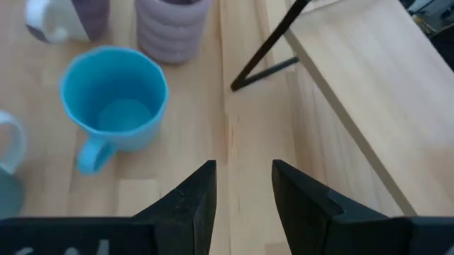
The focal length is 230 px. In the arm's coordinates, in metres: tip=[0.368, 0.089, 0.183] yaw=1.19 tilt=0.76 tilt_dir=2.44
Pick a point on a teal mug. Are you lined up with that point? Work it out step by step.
Teal mug: pixel (13, 187)
Going straight down, the gripper lands at: (188, 196)
Gap right in the image ≈ -0.174 m
Gap up in the image ≈ 0.002 m
Image right, in the arm's axes = (cos(yaw), sin(yaw)) = (cos(1.19), sin(1.19)) = (0.372, 0.928)
Image up, in the arm's axes = (-sin(yaw), cos(yaw)) = (-0.928, 0.372)
Move = gap right · image right + gap up · image up = -0.174 · (0.372, 0.928) + 0.002 · (-0.928, 0.372) = (-0.067, -0.161) m
Target = tip + move = (0.368, 0.089) + (-0.067, -0.161) = (0.301, -0.072) m
Distance to move = √((-0.067)² + (-0.161)²) = 0.174 m
Lined up (within 0.02 m)? 0.174 ≥ 0.02, so no
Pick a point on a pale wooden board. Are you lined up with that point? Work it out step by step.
Pale wooden board: pixel (384, 76)
Going straight down, the gripper lands at: (188, 196)
Gap right in the image ≈ 0.181 m
Gap up in the image ≈ 0.118 m
Image right, in the arm's axes = (cos(yaw), sin(yaw)) = (cos(1.19), sin(1.19)) = (0.372, 0.928)
Image up, in the arm's axes = (-sin(yaw), cos(yaw)) = (-0.928, 0.372)
Move = gap right · image right + gap up · image up = 0.181 · (0.372, 0.928) + 0.118 · (-0.928, 0.372) = (-0.042, 0.212) m
Target = tip + move = (0.368, 0.089) + (-0.042, 0.212) = (0.326, 0.301) m
Distance to move = √((-0.042)² + 0.212²) = 0.216 m
Lined up (within 0.02 m)? 0.216 ≥ 0.02, so no
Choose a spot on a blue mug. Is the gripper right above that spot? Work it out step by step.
Blue mug: pixel (114, 84)
Going straight down, the gripper lands at: (188, 196)
Gap right in the image ≈ -0.098 m
Gap up in the image ≈ 0.117 m
Image right, in the arm's axes = (cos(yaw), sin(yaw)) = (cos(1.19), sin(1.19)) = (0.372, 0.928)
Image up, in the arm's axes = (-sin(yaw), cos(yaw)) = (-0.928, 0.372)
Move = gap right · image right + gap up · image up = -0.098 · (0.372, 0.928) + 0.117 · (-0.928, 0.372) = (-0.145, -0.047) m
Target = tip + move = (0.368, 0.089) + (-0.145, -0.047) = (0.223, 0.042) m
Distance to move = √((-0.145)² + (-0.047)²) = 0.152 m
Lined up (within 0.02 m)? 0.152 ≥ 0.02, so no
